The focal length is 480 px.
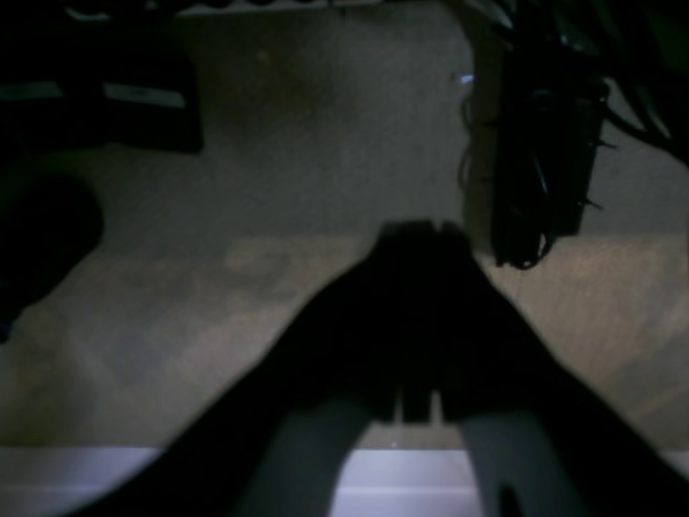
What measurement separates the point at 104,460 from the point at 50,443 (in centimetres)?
18.6

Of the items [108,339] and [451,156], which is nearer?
[451,156]

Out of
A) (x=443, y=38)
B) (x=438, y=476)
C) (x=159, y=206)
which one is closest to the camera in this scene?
(x=443, y=38)

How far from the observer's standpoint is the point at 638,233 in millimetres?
682

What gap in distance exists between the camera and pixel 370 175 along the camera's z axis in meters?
0.652

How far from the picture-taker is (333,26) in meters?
0.554

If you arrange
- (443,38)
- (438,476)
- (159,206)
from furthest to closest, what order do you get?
(438,476)
(159,206)
(443,38)

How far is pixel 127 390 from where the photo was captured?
1.000m

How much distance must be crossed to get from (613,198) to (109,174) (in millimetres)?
706

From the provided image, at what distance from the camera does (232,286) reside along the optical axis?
0.801m

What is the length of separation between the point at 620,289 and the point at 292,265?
0.537 meters

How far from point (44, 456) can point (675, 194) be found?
126.0 centimetres

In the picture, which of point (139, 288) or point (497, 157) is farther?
point (139, 288)

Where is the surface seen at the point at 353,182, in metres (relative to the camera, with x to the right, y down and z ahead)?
(0.015, -0.103, 0.663)

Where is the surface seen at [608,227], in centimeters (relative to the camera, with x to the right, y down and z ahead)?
(39.9, -4.8, 68.2)

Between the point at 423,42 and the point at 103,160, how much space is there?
17.62 inches

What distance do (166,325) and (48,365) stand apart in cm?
28.3

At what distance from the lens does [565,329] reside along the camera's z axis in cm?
79.9

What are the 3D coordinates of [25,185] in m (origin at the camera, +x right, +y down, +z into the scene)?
(-0.436, -0.099, 0.731)

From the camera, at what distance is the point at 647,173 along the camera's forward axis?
62.5 cm

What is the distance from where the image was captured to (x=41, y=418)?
1.087 metres

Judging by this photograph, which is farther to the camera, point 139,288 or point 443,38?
point 139,288

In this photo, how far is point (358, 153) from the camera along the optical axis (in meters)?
0.638
